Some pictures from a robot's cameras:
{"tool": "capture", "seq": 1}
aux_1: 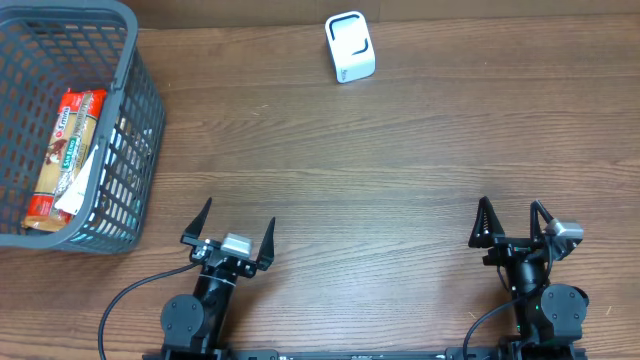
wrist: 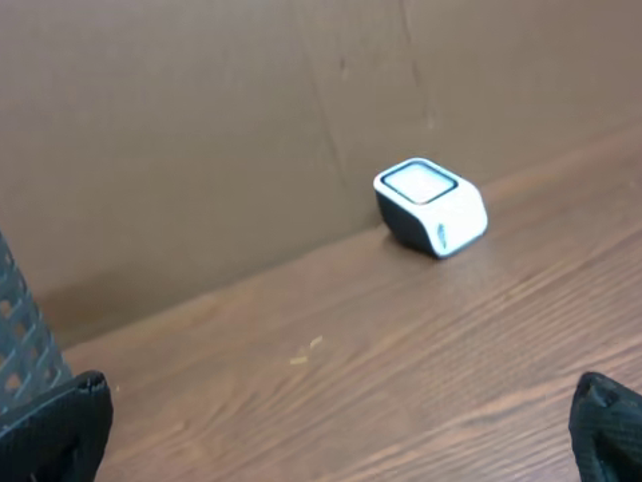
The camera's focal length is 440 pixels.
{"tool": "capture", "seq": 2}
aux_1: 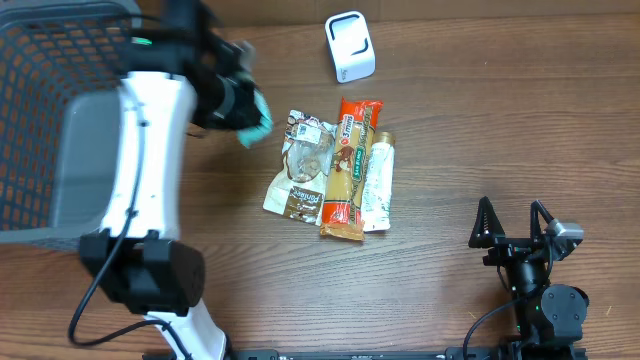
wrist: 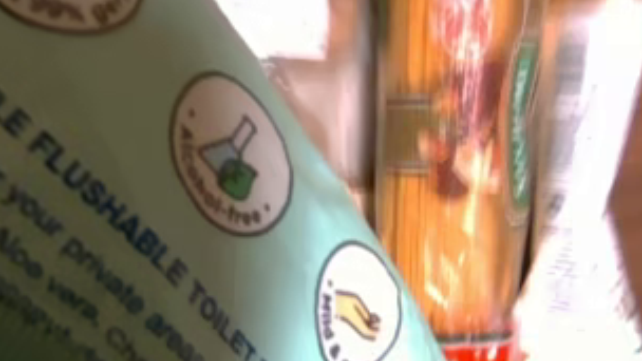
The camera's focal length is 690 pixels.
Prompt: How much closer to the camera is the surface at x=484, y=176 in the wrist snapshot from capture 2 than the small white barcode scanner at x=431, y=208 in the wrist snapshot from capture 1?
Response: 8.1 inches

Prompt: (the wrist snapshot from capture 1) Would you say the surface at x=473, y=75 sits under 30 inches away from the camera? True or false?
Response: true

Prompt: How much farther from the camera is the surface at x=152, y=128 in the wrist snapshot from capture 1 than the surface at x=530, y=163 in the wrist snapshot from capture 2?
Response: 10.0 inches

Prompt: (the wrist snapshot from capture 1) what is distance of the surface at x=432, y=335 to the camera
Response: 15.7 inches

